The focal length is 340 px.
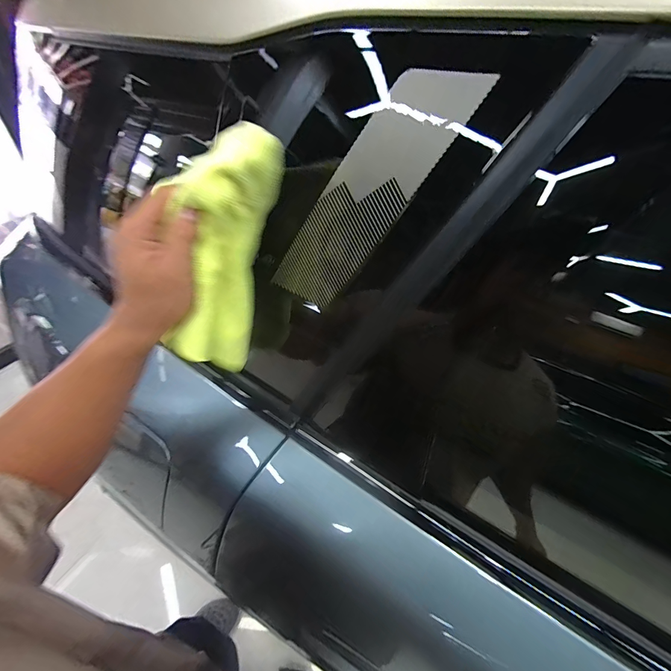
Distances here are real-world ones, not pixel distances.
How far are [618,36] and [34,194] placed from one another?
3.281ft

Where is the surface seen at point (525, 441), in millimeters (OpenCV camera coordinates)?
(354, 198, 630)

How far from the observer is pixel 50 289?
1075mm

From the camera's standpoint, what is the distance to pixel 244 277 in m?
0.305

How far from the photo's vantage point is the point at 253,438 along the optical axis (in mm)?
537

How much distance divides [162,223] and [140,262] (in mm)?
33

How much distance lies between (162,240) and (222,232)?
4.4cm

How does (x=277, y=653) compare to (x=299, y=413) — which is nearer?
(x=299, y=413)

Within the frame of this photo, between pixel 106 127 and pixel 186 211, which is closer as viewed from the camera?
pixel 186 211

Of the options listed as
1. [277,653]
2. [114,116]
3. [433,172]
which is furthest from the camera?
[277,653]

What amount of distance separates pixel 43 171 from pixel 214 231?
741mm

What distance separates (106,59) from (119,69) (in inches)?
2.95

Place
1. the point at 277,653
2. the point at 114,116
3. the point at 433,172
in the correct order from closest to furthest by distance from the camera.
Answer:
the point at 433,172, the point at 114,116, the point at 277,653

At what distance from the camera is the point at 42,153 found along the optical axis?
692 mm

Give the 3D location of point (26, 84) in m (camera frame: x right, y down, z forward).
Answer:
(-0.578, -0.469, 0.632)

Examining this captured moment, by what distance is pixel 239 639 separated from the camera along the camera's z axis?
3.397ft

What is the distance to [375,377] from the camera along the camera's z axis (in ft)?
2.337

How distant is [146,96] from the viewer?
1.055 metres

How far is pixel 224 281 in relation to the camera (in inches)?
11.20

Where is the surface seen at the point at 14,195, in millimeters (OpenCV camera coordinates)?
(-660, -288, 694)

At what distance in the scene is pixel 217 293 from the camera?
0.285m

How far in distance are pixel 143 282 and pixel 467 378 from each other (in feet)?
1.968

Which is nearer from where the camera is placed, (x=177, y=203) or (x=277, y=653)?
(x=177, y=203)
